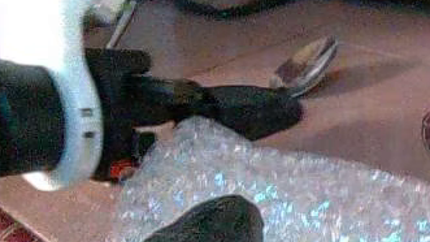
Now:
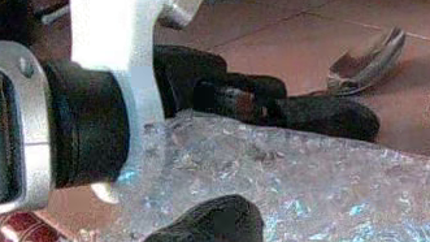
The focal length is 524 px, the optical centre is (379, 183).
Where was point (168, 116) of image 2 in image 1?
moved
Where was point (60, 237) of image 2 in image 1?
out of view
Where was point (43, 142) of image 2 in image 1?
moved
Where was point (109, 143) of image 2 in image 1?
moved
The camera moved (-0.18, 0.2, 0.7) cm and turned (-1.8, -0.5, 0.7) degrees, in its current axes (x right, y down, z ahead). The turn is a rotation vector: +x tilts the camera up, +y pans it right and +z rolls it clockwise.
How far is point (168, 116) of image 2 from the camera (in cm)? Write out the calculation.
In image 1: it moved, so can't triangulate
Depth by eye ~ 20.2 cm
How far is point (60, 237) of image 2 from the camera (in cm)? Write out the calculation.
In image 1: out of view, so can't triangulate
Depth by eye ~ 22.2 cm
